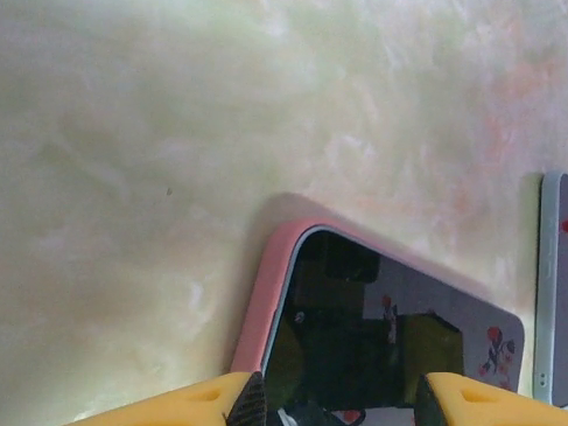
**Question:** In the left-right direction, how far is the pink phone case at pixel (268, 305) from the fingers?
**Answer:** left: 2.0 cm

**Question:** Give me the range from the camera to the pink phone case at pixel (268, 305).
**Answer:** roughly 12.4 cm

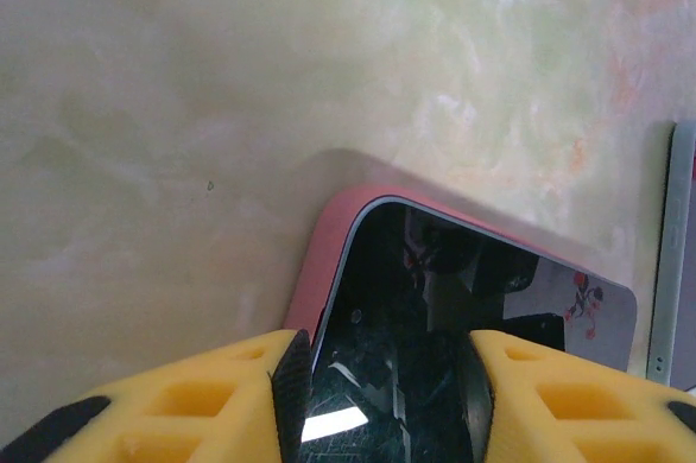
**Question:** In the left-right direction, how far is the pink phone case at pixel (311, 273) from the fingers?
**Answer:** left: 1.6 cm

**Question:** Give me the range from the camera to the grey-edged slab at pixel (695, 251).
**Answer:** roughly 24.7 cm

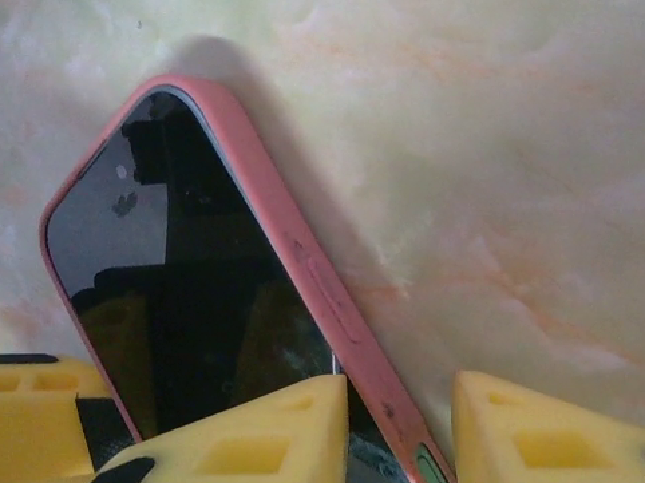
**Question:** In the left-right direction, how far is the pink phone case at pixel (321, 286) from the fingers?
**Answer:** left: 1.5 cm

**Question:** Give me the range from the camera to the pink phone case at pixel (321, 286).
**Answer:** roughly 9.9 cm

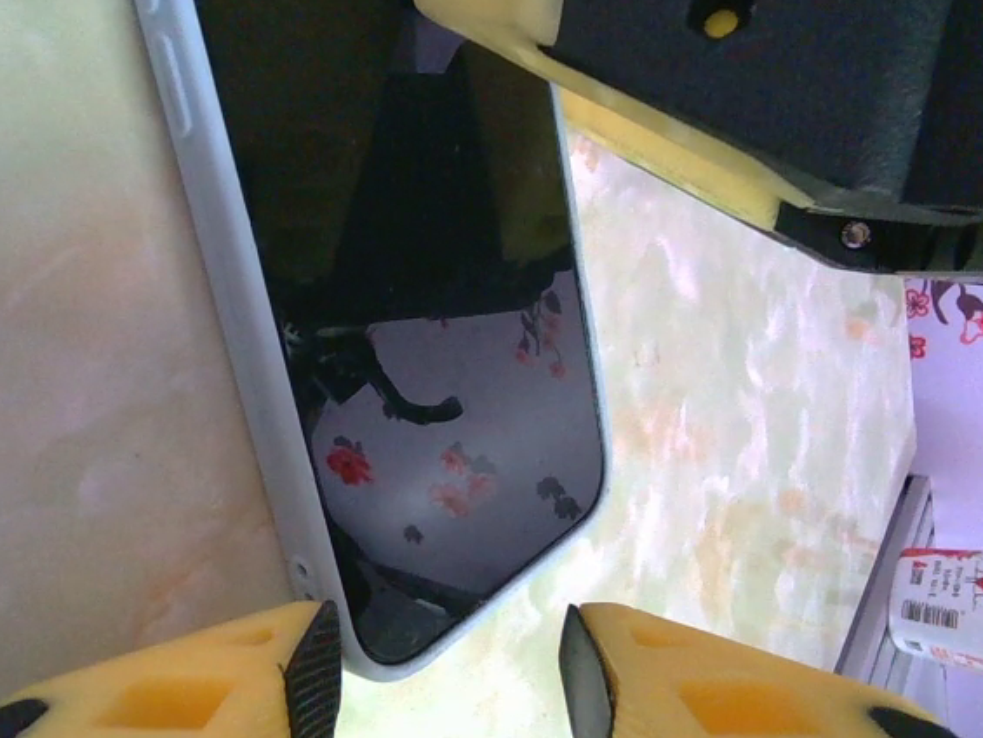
**Question:** In the left-right direction, how far is the phone at pixel (411, 310) from the fingers?
**Answer:** left: 0.7 cm

**Question:** Give me the range from the camera to the phone at pixel (411, 310).
**Answer:** roughly 10.3 cm

